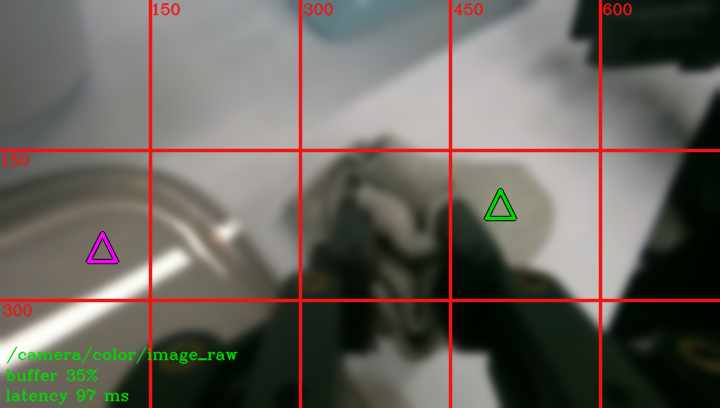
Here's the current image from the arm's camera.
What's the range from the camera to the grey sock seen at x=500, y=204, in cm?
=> 10.6
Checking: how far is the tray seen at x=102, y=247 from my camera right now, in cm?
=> 9.5
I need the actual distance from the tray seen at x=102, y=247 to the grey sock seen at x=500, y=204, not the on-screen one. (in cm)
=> 10.8
